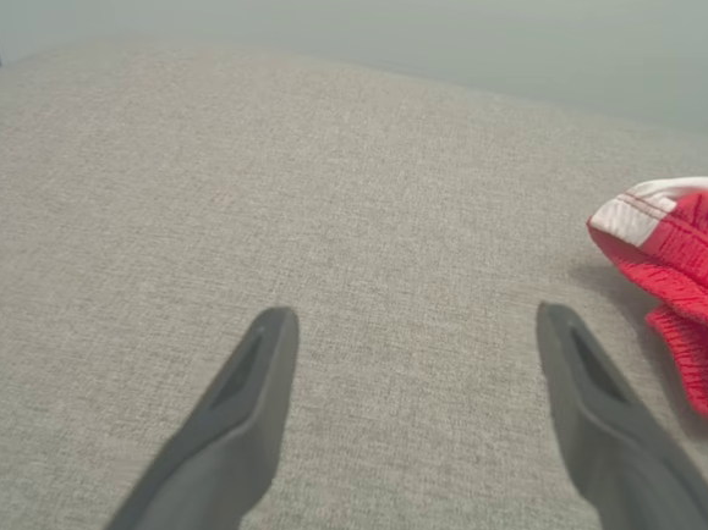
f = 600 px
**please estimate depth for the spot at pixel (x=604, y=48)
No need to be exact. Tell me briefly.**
That's 63 cm.

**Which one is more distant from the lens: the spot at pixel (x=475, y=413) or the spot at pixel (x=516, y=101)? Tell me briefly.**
The spot at pixel (x=516, y=101) is farther.

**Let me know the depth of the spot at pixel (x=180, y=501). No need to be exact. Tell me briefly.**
Close to 7 cm.

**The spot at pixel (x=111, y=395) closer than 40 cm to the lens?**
yes

